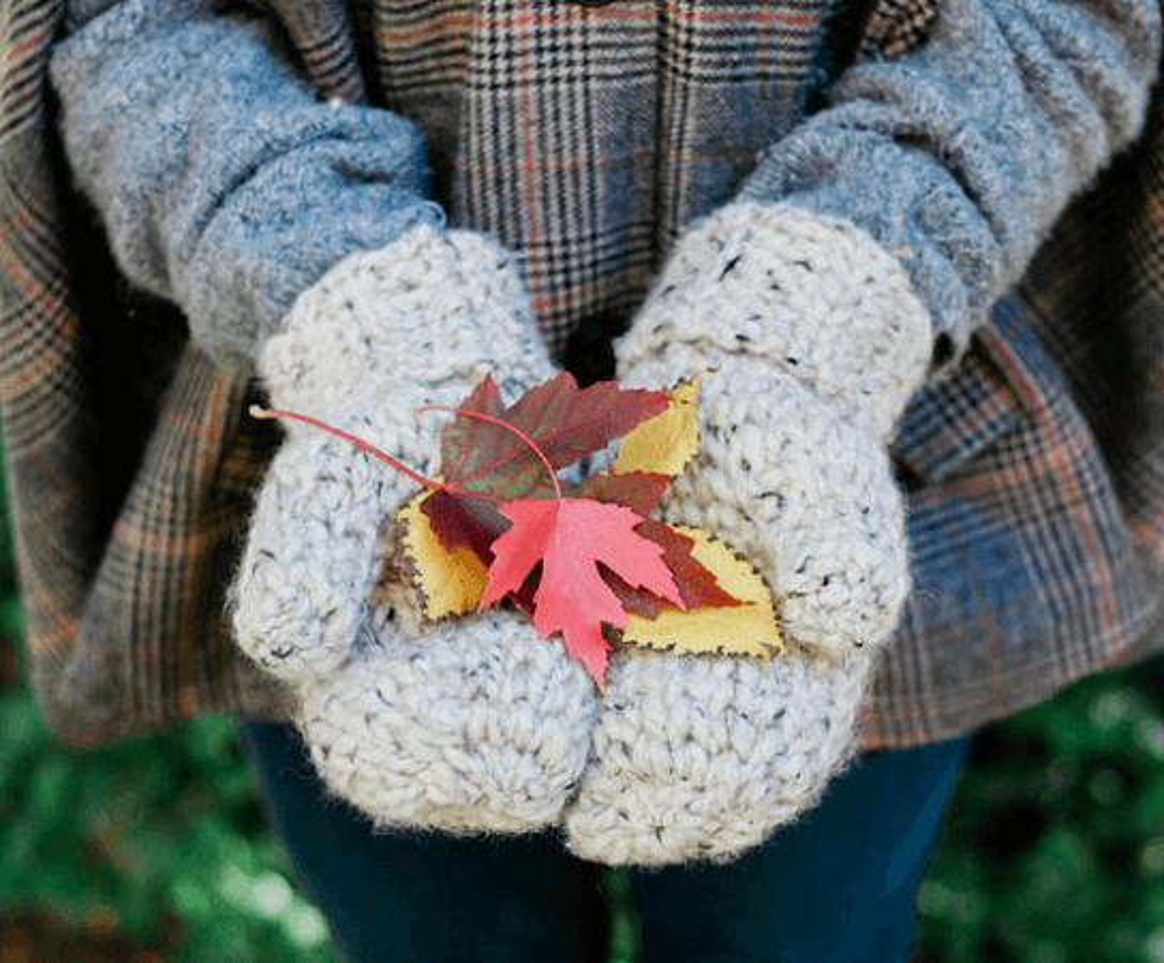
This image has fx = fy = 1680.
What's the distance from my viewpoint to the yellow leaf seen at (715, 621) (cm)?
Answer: 61.5 cm, roughly.
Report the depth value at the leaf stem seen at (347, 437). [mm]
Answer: It's about 612 mm away.
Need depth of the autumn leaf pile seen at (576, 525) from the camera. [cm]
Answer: It's 62.3 cm away.
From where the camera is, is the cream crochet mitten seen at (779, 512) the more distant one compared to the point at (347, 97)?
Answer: No.
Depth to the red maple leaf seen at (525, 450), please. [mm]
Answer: The depth is 635 mm.
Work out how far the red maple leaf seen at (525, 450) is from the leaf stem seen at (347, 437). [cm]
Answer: Close to 6.8 cm.
